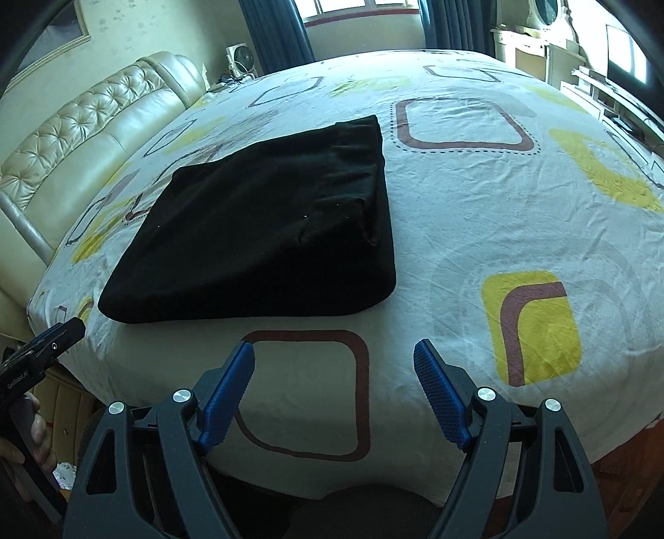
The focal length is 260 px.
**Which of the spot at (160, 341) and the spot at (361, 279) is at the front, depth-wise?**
the spot at (361, 279)

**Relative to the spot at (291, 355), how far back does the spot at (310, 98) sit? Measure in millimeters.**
342 mm

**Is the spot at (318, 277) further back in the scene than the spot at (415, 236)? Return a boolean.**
false

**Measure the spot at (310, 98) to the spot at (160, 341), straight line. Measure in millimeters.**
593 mm

